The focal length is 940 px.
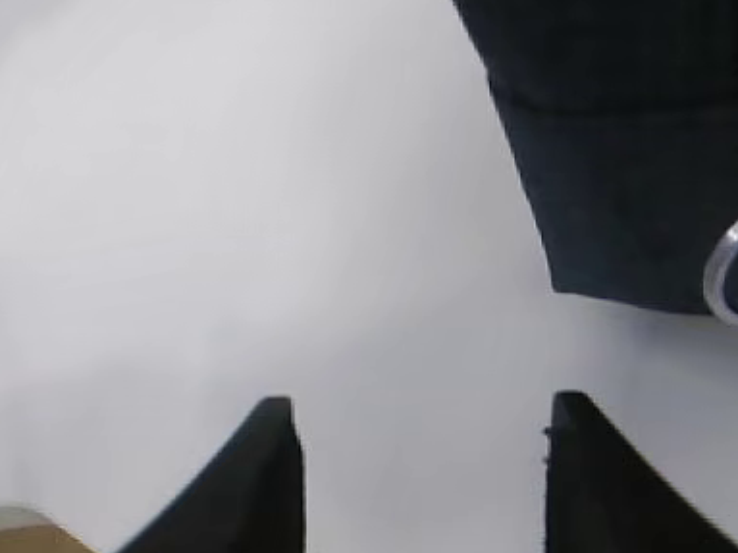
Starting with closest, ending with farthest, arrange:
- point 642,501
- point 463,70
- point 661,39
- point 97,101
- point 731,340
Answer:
point 642,501, point 661,39, point 731,340, point 463,70, point 97,101

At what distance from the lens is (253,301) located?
29.2 cm

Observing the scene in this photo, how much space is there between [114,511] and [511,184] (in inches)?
5.75

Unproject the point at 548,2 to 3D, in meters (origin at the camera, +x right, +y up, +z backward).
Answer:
(0.023, 0.036, -0.121)

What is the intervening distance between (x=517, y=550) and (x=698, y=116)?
11.5cm

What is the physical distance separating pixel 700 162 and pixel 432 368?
0.118 meters

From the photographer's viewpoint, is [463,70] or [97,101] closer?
[463,70]

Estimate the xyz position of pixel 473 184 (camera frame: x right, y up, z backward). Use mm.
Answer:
(31, 27, -276)

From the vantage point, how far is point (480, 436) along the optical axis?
23.0cm

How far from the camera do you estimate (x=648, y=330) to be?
22.3 cm

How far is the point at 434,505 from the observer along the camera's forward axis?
0.226 meters

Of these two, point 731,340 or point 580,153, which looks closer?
point 580,153

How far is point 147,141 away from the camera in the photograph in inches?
14.31

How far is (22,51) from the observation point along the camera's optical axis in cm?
45.1

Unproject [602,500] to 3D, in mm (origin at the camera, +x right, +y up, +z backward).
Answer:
(22, -21, -89)

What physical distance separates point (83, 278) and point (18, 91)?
13.5 centimetres

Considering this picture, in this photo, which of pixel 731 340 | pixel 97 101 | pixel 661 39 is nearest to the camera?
pixel 661 39

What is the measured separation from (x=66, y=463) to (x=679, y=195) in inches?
8.39

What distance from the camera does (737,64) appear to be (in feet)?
0.406

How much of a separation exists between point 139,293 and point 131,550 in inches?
9.57

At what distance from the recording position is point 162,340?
11.92 inches

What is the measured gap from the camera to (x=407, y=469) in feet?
0.770

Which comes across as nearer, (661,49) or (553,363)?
(661,49)
